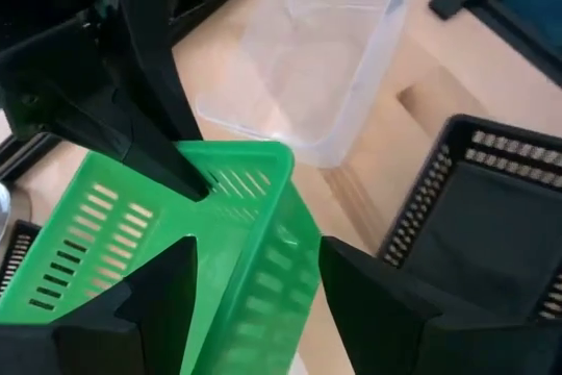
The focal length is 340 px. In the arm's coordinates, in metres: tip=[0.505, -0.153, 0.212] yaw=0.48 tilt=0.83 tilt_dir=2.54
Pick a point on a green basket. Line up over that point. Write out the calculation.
Green basket: at (261, 317)
Where the gripper would land: (263, 249)
Error right in the image: about 0.001 m
Error up in the image: about -0.021 m
Image right, in the arm's axes = (cos(yaw), sin(yaw)) = (cos(0.48), sin(0.48)) = (0.887, 0.462)
Image up, in the arm's axes = (-sin(yaw), cos(yaw)) = (-0.462, 0.887)
Move = error right * image right + error up * image up = 0.001 * (0.887, 0.462) + (-0.021) * (-0.462, 0.887) = (0.011, -0.018) m
Goal = tip + move = (0.505, -0.153) + (0.011, -0.018) = (0.516, -0.171) m
Length of the move = sqrt(0.011^2 + (-0.018)^2) = 0.021 m
Lined up to begin with (within 0.02 m)? 0.021 >= 0.02, so no
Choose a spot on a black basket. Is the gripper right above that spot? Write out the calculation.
Black basket: at (474, 239)
Where the gripper would land: (263, 249)
Error right in the image: about 0.088 m
Error up in the image: about 0.034 m
Image right, in the arm's axes = (cos(yaw), sin(yaw)) = (cos(0.48), sin(0.48)) = (0.887, 0.462)
Image up, in the arm's axes = (-sin(yaw), cos(yaw)) = (-0.462, 0.887)
Move = error right * image right + error up * image up = 0.088 * (0.887, 0.462) + 0.034 * (-0.462, 0.887) = (0.062, 0.071) m
Goal = tip + move = (0.505, -0.153) + (0.062, 0.071) = (0.567, -0.082) m
Length of the move = sqrt(0.062^2 + 0.071^2) = 0.094 m
Lined up (within 0.02 m)? 0.094 >= 0.02, so no
